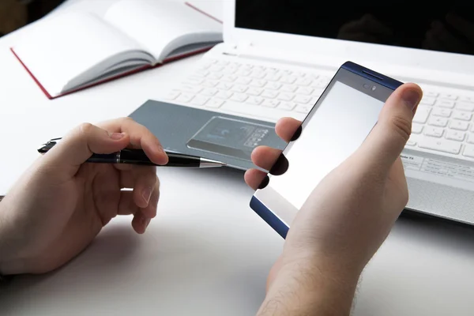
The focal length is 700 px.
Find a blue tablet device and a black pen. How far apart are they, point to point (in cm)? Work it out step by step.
Blue tablet device: pixel (325, 141), depth ~ 47.3 cm
Black pen: pixel (142, 157), depth ~ 49.9 cm
Offset in the image plane ~ 12.7 cm
Depth offset = 49.9 - 47.3 = 2.6 cm
Distance = sqrt(offset in the image plane**2 + depth offset**2) = sqrt(12.7**2 + 2.6**2) = 13.0 cm
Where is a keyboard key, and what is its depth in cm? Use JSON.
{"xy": [441, 144], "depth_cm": 52.9}
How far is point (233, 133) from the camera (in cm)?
56.2
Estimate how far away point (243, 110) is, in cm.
59.5
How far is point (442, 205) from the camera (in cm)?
47.7
